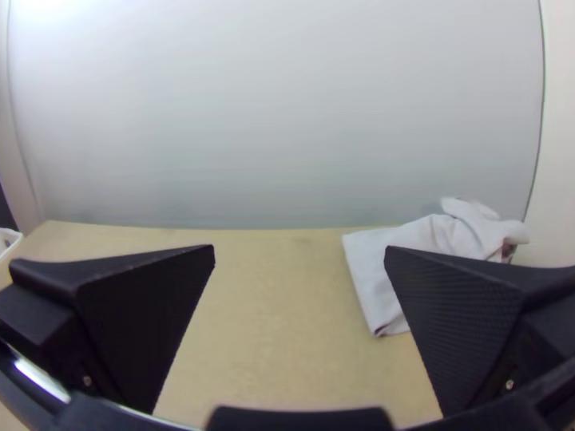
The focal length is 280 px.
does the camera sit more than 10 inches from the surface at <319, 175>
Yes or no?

Yes

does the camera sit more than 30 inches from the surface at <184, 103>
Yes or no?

No

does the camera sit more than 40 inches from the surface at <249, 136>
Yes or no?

No

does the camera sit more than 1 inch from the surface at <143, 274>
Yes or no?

Yes

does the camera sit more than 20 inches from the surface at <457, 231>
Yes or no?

No

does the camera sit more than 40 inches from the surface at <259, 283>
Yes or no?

No

